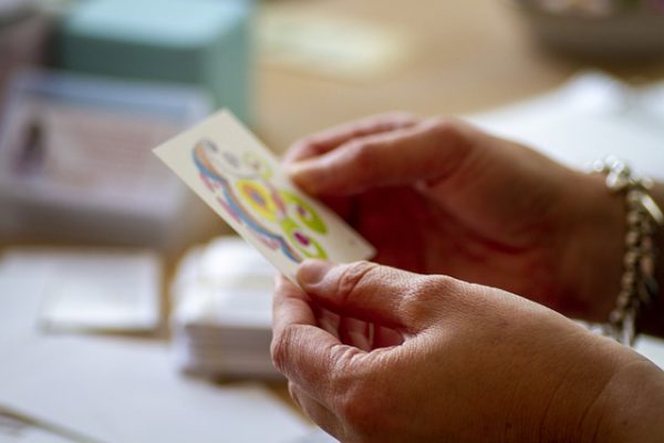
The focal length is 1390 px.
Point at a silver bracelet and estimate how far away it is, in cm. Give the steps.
Pixel: (635, 248)
Edges: (624, 162), (633, 343)
Size in the image = √((633 − 624)² + (343 − 162)²) = 181 px
Actual size ≈ 6.9 cm
Distance from the camera = focal length × actual size / size in the image = 1390 × 6.9 / 181 = 53.0 cm
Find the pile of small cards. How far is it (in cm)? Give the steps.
Pixel: (224, 311)
Edges: (221, 237), (225, 375)
Size in the image = √((225 − 221)² + (375 − 237)²) = 138 px
Actual size ≈ 5.4 cm
Distance from the camera = focal length × actual size / size in the image = 1390 × 5.4 / 138 = 54.4 cm
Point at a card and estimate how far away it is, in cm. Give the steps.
Pixel: (258, 196)
Edges: (180, 134), (353, 260)
Size in the image = √((353 − 180)² + (260 − 134)²) = 214 px
Actual size ≈ 7.5 cm
Distance from the camera = focal length × actual size / size in the image = 1390 × 7.5 / 214 = 48.7 cm
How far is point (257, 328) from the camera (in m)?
0.530
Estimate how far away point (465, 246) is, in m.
0.547
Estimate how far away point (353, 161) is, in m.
0.509
